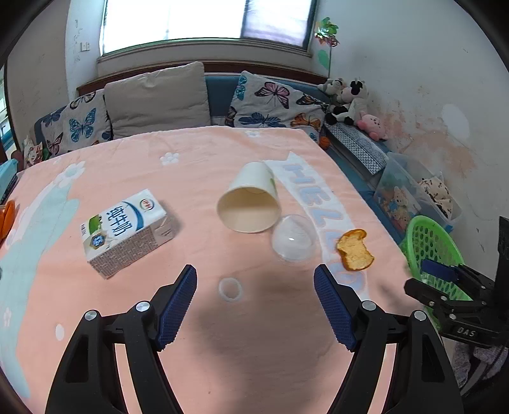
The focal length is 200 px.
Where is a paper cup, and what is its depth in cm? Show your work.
Location: (250, 207)
Edge pixels: (231, 184), (278, 218)
Size in pixels = sqrt((278 - 231)^2 + (218 - 184)^2) = 58 px
Physical size ≈ 6.8 cm
Distance = focal length * physical size / size in pixels = 200 * 6.8 / 58 = 23.4 cm
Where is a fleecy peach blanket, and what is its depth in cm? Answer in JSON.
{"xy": [266, 351], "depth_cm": 15.6}
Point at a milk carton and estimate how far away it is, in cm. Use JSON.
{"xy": [128, 230], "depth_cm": 17.7}
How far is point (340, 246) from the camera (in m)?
0.238
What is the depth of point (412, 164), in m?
0.785
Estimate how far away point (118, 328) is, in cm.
5.9
